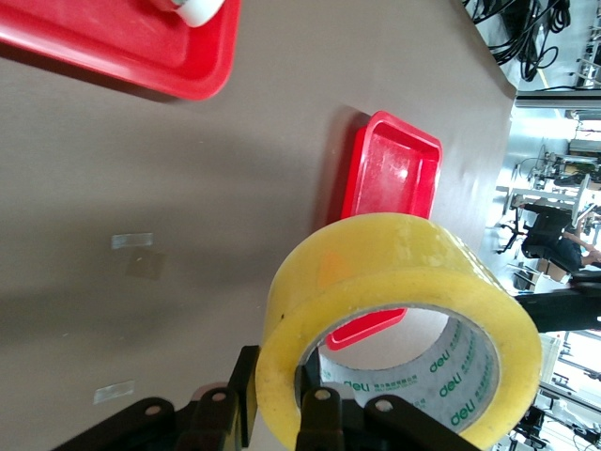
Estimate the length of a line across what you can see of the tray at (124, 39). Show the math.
True span ≈ 14.0 cm
Edges: (25, 49), (234, 49)
Span in pixels = 234 - 25 = 209 px
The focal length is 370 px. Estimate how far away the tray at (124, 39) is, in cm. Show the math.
Depth = focal length * true span / span in pixels = 370 * 14.0 / 209 = 24.8 cm
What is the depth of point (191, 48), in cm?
28.4
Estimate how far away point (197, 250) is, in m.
0.341
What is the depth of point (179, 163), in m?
0.307
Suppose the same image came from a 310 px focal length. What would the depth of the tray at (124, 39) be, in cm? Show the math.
Depth = focal length * true span / span in pixels = 310 * 14.0 / 209 = 20.8 cm
